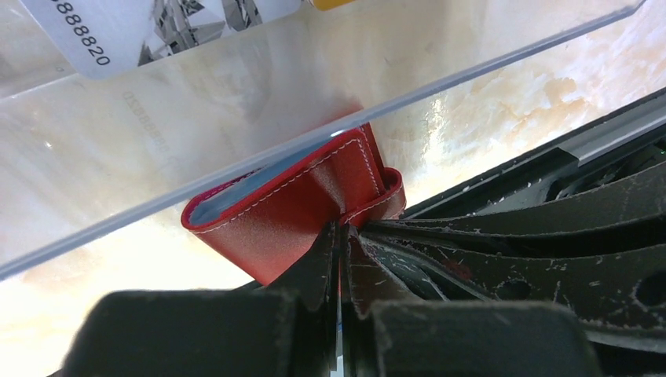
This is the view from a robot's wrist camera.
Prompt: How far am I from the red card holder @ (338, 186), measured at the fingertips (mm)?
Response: approximately 25 mm

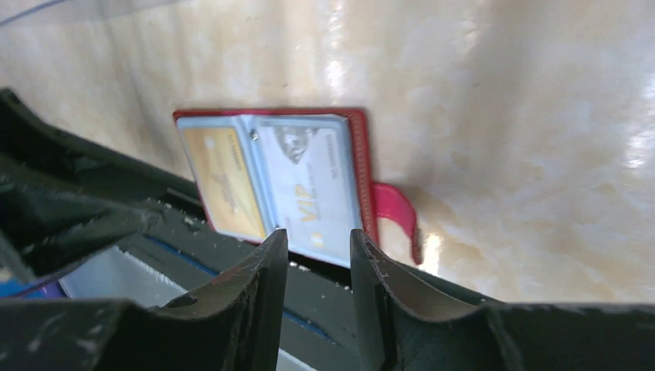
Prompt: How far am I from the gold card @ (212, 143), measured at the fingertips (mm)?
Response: approximately 120 mm

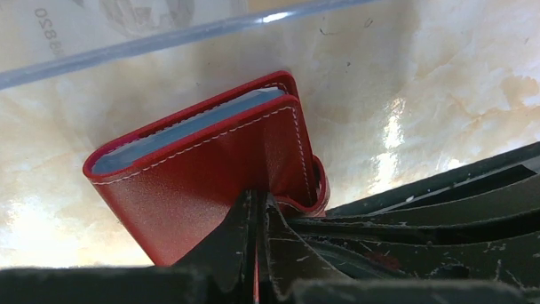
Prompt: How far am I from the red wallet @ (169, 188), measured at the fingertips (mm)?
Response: approximately 37 mm

